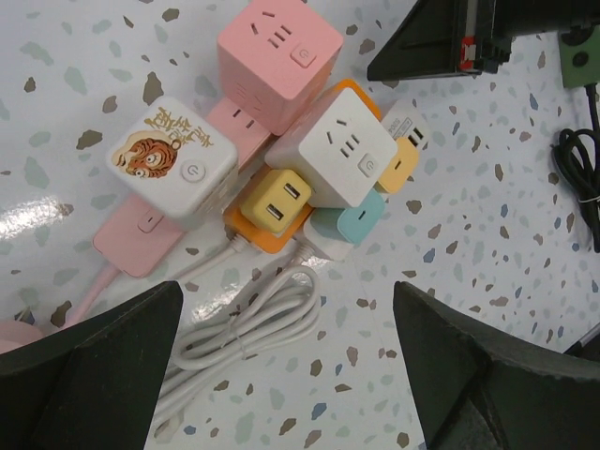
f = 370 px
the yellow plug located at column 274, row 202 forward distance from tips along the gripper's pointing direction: 0.09 m
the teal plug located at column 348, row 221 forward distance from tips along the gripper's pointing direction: 0.10 m
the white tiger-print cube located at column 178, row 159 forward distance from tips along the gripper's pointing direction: 0.08 m
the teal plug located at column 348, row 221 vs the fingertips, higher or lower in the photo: higher
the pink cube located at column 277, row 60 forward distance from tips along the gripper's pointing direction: 0.14 m
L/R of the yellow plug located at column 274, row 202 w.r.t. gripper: left
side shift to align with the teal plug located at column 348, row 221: 0.04 m right
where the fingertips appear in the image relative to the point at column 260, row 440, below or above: above
